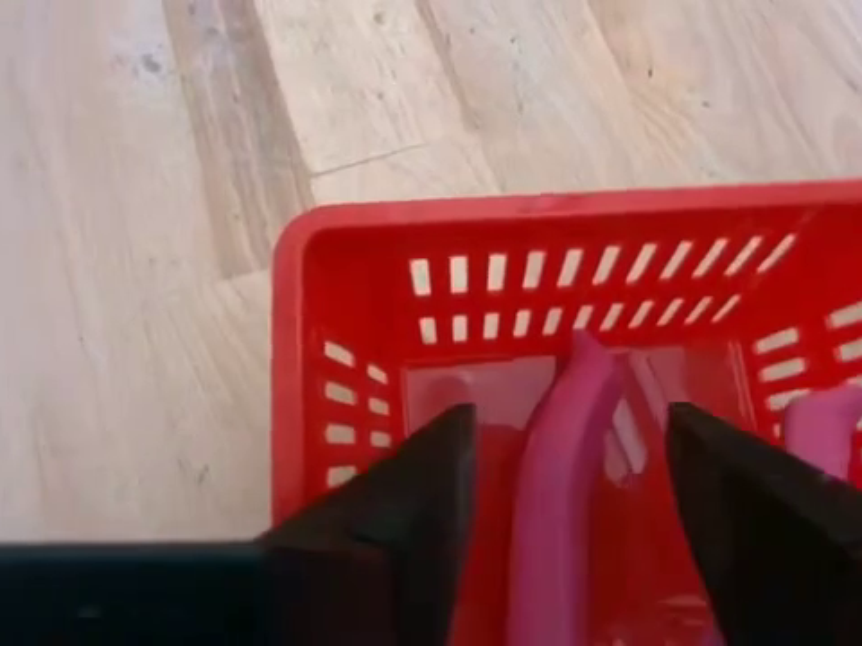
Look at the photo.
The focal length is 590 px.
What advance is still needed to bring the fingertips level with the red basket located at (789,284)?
1.5 cm.
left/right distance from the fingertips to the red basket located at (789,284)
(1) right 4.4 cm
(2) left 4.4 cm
(1) right 4.4 cm
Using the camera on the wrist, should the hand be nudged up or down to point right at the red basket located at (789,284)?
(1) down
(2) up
(2) up
